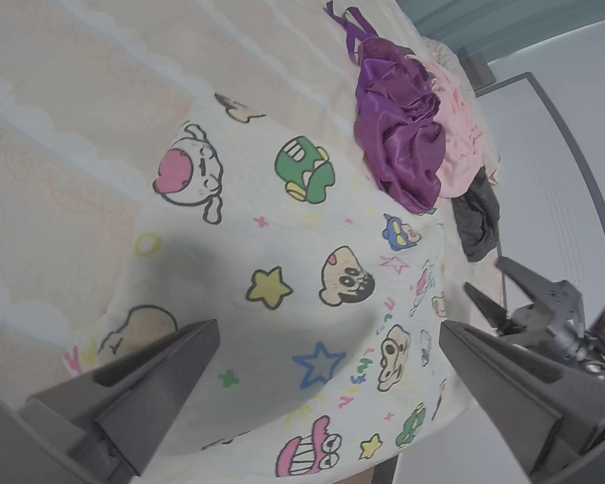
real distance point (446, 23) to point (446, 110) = 137.3 cm.
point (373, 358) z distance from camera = 14.0 cm.
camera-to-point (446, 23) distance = 92.3 cm.
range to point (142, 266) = 10.6 cm.
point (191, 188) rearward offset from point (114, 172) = 2.4 cm.
